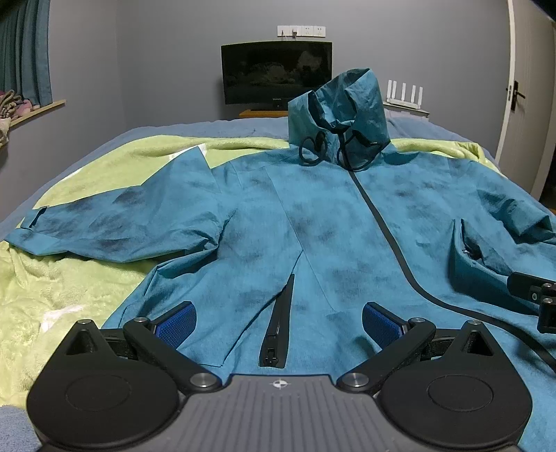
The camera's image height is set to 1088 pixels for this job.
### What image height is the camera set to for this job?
The image height is set to 1088 pixels.

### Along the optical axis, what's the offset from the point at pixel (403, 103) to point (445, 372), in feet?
-6.1 feet.

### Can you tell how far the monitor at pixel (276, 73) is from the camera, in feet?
6.1 feet.

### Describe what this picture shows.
A blue hooded garment is spread out on a bed with a yellow-green cover, with a black gripper in the foreground, a dark flat screen against the grey wall behind, a curtain on the left and a white door on the right.

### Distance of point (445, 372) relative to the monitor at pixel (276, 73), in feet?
7.7 feet.

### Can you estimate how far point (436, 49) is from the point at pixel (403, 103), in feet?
2.3 feet.

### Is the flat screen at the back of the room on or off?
The screen looks dark, so it appears to be off.

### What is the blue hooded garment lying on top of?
It is lying on a bed with a yellow-green cover.

